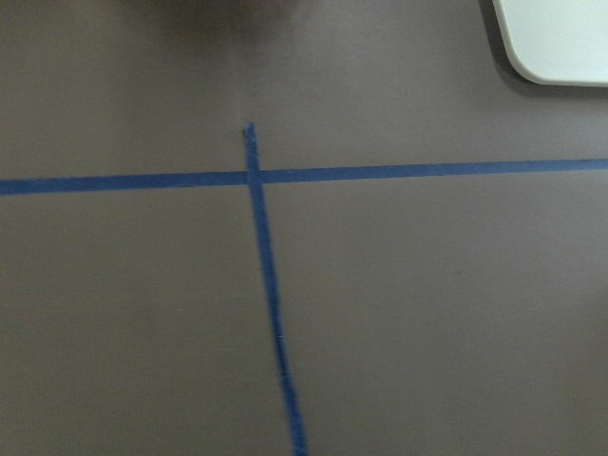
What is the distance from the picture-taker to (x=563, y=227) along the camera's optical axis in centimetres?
36.8

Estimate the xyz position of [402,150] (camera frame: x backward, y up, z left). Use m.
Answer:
(-0.343, 0.062, -0.076)

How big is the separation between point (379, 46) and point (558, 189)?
0.194 meters

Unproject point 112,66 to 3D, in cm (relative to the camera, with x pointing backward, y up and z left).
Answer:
(-30.0, 11.1, 13.0)

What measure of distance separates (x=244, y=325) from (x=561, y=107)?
13.42 inches

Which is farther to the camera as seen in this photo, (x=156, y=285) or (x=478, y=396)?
(x=478, y=396)

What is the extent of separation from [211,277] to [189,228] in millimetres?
35

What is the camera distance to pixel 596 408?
33.6 cm

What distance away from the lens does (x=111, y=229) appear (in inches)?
10.94

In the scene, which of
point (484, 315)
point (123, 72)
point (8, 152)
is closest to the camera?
point (8, 152)

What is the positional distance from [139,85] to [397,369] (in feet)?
0.862

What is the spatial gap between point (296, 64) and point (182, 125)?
0.101 meters

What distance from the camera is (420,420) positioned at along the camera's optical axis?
11.76 inches

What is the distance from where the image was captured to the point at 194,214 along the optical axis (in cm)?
29.1

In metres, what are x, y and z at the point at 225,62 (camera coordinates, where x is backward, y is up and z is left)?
(-0.321, 0.122, 0.057)

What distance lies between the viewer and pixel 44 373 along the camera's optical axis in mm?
248

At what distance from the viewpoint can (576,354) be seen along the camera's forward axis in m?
0.343

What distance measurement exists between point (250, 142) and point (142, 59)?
93 mm

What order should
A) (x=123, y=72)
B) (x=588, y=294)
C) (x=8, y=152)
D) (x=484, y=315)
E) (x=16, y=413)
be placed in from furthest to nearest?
(x=588, y=294), (x=484, y=315), (x=123, y=72), (x=8, y=152), (x=16, y=413)

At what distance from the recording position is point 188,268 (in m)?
0.282

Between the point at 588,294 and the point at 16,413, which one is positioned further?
the point at 588,294

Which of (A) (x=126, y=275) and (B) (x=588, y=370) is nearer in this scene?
(A) (x=126, y=275)

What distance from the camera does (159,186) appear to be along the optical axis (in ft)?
0.950
